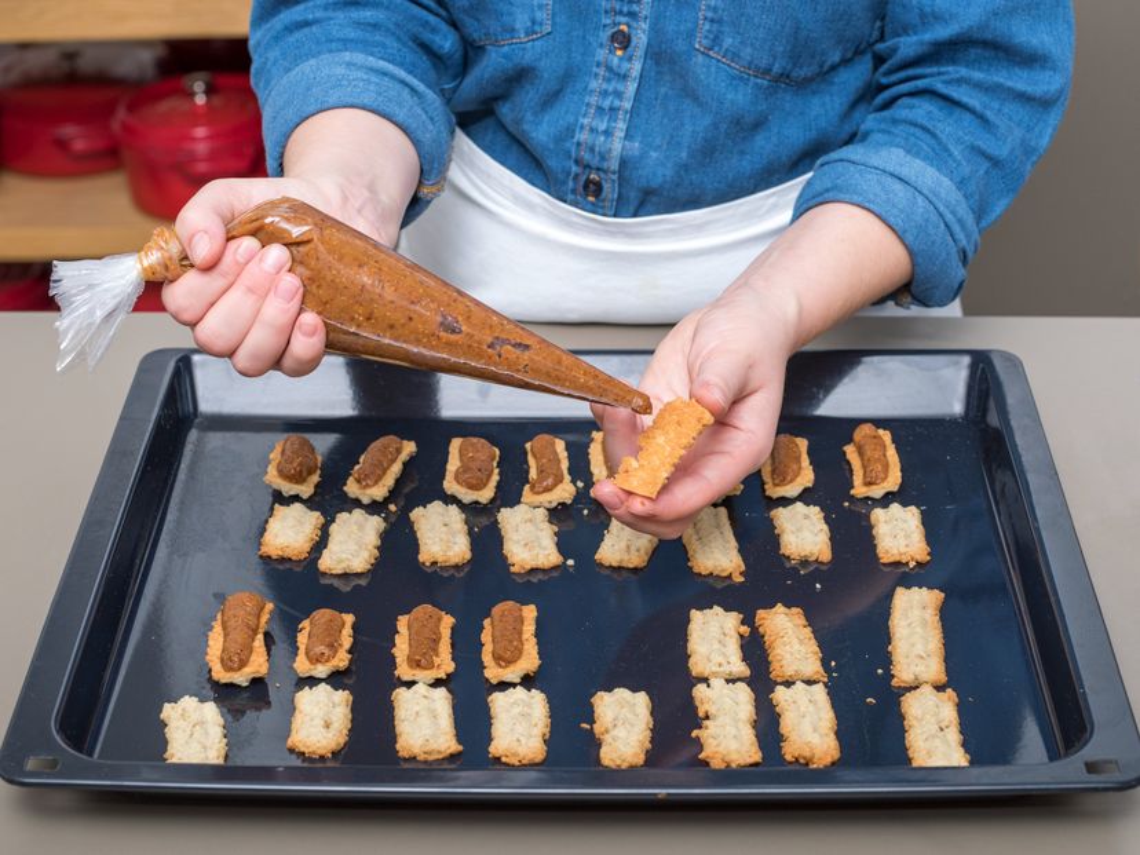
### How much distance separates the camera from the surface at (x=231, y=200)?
0.994 m

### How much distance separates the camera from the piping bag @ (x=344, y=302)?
0.970 m

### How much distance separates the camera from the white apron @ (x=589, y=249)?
1.253 m

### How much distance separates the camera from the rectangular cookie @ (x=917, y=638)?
1.046 m

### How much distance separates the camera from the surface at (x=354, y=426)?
1.193 m

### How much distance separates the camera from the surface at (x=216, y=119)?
1.659 m

